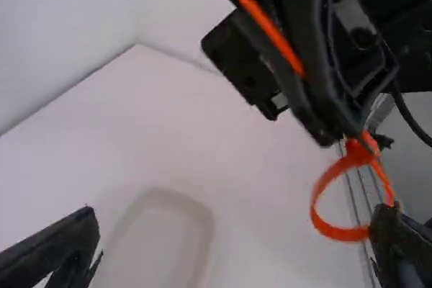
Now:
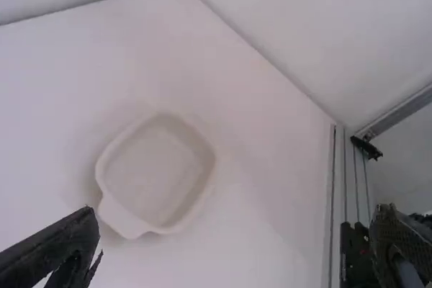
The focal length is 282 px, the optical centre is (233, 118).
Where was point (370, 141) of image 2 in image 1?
[376, 131]
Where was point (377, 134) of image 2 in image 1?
[381, 120]
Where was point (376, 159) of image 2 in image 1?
[389, 147]
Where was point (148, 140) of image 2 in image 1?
[139, 223]
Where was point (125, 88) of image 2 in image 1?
[104, 176]
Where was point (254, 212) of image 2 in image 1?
[273, 259]
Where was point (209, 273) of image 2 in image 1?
out of view
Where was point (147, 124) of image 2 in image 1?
[133, 207]
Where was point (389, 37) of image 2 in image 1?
hidden
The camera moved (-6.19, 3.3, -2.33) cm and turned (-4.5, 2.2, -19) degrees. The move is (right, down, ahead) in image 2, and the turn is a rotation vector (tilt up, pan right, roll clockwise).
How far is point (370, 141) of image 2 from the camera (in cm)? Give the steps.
In image 1: (376, 131)
Lens distortion: small
With the camera's turn undone = (376, 131) rotated by (4.5, -2.2, 19) degrees = (354, 152)
Parallax in x = 354 - 370 = -16 px
Pixels from centre = 354 - 233 = 121 px
Depth = (focal length × move right - pixels from centre × move ahead) / parallax = (282 × (-6.19) - 121 × (-2.33)) / (-16) = (-1745.58 - (-281.93)) / (-16) = -1463.65 / (-16) = 91.5 cm
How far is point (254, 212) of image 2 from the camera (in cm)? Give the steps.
In image 1: (273, 259)
Lens distortion: small
With the camera's turn undone = (273, 259) rotated by (4.5, -2.2, 19) degrees = (218, 236)
Parallax in x = 218 - 254 = -36 px
Pixels from centre = 218 - 233 = -15 px
Depth = (focal length × move right - pixels from centre × move ahead) / parallax = (282 × (-6.19) - (-15) × (-2.33)) / (-36) = (-1745.58 - 34.95) / (-36) = -1780.53 / (-36) = 49.5 cm
